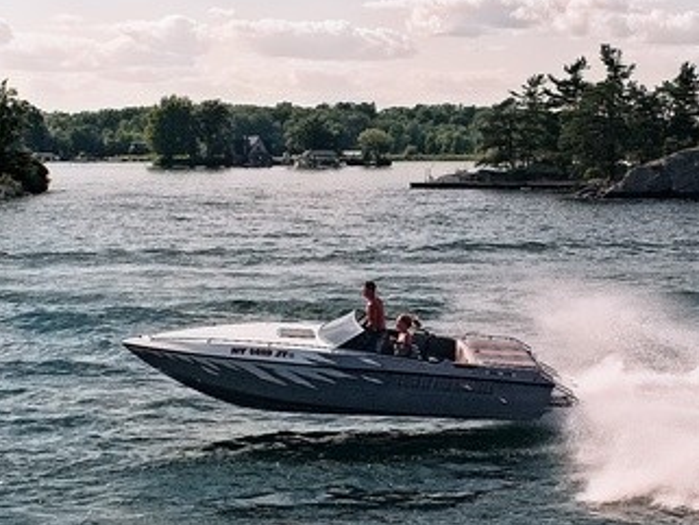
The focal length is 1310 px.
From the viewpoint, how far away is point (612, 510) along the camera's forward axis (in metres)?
20.4

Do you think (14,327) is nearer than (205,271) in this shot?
Yes

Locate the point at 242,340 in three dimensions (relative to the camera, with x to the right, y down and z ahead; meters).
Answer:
(-1.97, 1.46, 25.39)

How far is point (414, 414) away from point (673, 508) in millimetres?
6314

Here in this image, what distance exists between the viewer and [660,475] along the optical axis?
856 inches

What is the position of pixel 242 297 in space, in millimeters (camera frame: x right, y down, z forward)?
(-3630, 1174, 46503)

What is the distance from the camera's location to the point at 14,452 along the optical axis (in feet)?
82.6

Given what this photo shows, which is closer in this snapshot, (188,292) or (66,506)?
(66,506)

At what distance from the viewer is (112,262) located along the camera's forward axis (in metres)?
59.4

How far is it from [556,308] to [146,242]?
30804mm

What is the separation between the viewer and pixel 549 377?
25400 millimetres

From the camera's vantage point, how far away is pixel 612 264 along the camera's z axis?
193ft

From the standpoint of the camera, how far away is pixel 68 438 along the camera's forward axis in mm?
26116

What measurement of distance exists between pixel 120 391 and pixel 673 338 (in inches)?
607

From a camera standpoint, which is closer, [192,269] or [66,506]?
[66,506]

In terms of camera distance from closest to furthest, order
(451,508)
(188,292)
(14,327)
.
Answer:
(451,508) < (14,327) < (188,292)

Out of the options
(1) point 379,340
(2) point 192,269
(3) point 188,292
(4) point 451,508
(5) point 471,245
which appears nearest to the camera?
(4) point 451,508

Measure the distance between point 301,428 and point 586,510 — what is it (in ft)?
25.5

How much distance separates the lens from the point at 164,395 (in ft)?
98.6

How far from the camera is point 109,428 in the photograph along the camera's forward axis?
1062 inches

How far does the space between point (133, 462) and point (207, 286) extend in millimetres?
26097

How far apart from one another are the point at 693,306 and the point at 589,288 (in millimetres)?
6766

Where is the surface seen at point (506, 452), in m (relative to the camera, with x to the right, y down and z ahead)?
(2.93, 3.52, 24.64)
